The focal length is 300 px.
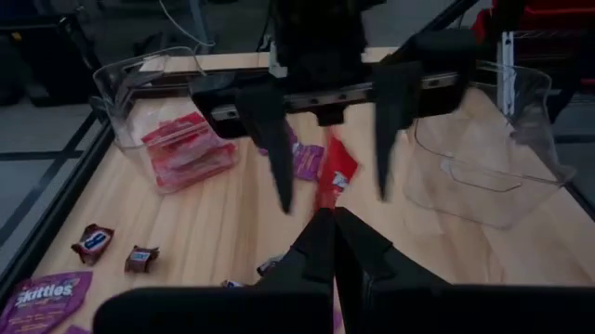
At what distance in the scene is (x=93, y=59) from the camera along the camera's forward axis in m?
2.025

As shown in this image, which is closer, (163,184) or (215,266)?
(215,266)

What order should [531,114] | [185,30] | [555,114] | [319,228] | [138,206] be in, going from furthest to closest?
[185,30] > [555,114] > [531,114] > [138,206] > [319,228]

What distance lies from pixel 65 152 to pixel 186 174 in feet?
5.814

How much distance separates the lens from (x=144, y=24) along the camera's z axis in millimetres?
2809

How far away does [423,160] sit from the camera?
454mm

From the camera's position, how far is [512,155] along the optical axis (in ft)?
1.588

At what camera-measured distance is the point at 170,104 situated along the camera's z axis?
61.0cm

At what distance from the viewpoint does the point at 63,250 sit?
15.33 inches

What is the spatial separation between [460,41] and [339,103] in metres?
0.082

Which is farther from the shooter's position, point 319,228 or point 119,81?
point 119,81

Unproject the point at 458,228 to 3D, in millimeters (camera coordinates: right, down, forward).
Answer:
(209, 78, 393)

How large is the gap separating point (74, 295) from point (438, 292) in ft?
1.418

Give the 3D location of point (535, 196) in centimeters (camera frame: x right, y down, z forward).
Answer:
(27.5, 3.1, 34.6)

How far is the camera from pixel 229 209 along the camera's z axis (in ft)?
1.401

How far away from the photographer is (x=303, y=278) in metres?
0.060

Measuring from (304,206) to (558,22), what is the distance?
147.7cm
